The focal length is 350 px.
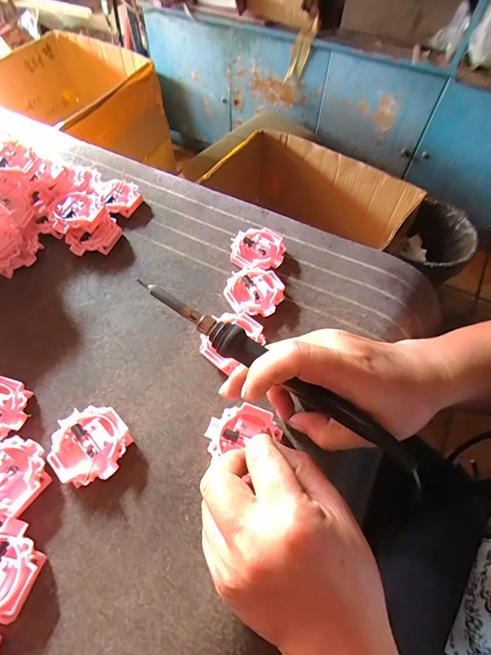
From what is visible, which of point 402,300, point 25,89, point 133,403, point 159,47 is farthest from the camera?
point 159,47

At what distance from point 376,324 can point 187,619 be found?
0.849ft

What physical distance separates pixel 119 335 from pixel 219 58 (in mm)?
1244

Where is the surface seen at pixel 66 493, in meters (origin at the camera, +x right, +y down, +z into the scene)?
(-0.125, 0.116, 0.247)

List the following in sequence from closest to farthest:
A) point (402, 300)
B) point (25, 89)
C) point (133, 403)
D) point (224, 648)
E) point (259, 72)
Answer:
point (224, 648) < point (133, 403) < point (402, 300) < point (25, 89) < point (259, 72)

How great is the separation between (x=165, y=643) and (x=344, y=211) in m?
0.839

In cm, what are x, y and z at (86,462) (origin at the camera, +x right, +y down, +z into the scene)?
(-11.4, 9.7, 25.4)

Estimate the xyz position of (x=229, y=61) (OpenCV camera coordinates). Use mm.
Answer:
(-54, -877, 1166)

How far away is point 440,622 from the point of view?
277 mm

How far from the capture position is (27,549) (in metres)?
0.221

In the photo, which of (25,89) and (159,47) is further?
(159,47)

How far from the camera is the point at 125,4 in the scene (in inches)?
47.76

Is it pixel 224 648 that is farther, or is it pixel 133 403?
pixel 133 403

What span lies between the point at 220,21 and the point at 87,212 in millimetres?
1103

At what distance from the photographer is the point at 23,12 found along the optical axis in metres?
1.596

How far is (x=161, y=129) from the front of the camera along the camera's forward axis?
103.8cm

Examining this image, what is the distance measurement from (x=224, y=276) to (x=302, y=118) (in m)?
1.070

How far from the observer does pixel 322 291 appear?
33.8cm

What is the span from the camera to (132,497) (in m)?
0.246

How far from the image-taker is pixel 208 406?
28.1cm

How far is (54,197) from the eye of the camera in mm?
375

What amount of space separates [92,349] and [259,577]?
219 millimetres

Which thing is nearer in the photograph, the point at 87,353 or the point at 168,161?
the point at 87,353
